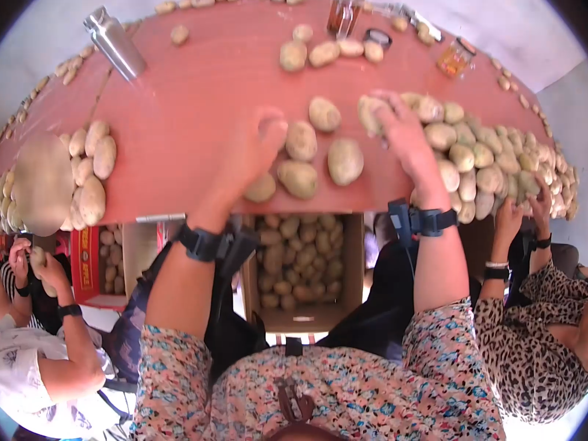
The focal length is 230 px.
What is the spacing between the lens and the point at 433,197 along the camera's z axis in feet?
0.803

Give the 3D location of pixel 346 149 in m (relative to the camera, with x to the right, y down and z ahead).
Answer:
(0.081, -0.110, 0.333)

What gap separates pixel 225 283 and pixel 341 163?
244 mm

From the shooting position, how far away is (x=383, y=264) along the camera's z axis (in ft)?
1.446

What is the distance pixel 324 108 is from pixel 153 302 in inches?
15.42

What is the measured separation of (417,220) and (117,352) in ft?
2.242

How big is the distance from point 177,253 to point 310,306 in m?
0.509

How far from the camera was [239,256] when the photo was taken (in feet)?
0.900

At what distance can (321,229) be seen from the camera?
62.1 centimetres

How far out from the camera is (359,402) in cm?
17.7

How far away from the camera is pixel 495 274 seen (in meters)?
0.303

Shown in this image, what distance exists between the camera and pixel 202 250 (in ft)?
0.779

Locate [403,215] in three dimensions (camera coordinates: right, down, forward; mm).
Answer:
(155, -8, 294)

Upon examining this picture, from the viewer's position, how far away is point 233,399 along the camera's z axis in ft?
0.632

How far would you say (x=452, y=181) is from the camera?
1.014 ft

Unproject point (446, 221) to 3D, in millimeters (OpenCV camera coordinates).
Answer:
(197, -2, 245)

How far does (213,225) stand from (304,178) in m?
0.154
